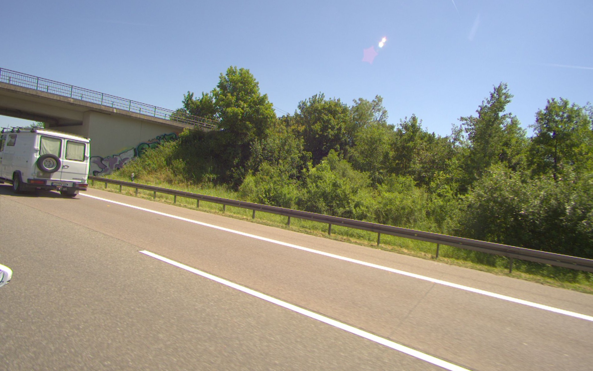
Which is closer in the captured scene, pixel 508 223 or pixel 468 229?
pixel 508 223

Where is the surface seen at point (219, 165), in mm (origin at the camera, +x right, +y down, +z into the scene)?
(-7788, -2676, 30125)

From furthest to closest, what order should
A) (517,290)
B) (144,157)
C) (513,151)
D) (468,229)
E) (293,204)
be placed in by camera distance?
(144,157) > (513,151) > (293,204) > (468,229) > (517,290)

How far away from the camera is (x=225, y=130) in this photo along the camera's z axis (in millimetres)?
30309

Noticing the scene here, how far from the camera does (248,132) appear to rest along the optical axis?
34.9m

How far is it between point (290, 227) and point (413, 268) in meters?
6.66

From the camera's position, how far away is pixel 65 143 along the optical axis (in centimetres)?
1188

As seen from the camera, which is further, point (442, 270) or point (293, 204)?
point (293, 204)

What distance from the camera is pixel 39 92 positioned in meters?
28.5

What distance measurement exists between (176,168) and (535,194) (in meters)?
26.3

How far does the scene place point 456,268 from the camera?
8562mm

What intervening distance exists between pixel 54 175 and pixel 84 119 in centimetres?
2306

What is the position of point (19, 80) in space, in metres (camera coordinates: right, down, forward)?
(-25.21, -9.83, 27.58)

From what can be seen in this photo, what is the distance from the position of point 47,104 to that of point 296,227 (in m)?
28.2

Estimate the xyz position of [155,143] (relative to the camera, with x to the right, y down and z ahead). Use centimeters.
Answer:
(-1561, -523, 3332)

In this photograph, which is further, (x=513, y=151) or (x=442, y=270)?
(x=513, y=151)

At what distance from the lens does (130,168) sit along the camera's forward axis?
28.7 metres

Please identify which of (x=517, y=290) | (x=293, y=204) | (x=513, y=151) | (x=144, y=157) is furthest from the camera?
(x=144, y=157)

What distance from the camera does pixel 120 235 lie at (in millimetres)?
7188

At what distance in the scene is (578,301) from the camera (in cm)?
655

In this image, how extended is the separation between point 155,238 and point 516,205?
11.9m

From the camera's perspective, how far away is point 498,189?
39.8ft

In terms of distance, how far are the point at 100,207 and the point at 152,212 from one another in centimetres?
182
